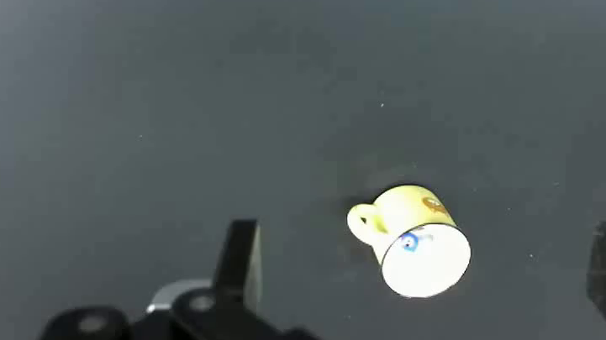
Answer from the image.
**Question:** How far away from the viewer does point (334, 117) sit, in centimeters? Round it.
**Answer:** 62

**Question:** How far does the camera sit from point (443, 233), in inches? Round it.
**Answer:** 24

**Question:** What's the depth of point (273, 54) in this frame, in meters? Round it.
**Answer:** 0.58

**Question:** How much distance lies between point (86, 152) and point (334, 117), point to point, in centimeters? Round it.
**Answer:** 24

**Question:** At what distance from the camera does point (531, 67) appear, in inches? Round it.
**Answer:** 25

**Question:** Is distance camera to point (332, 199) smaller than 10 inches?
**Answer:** No.

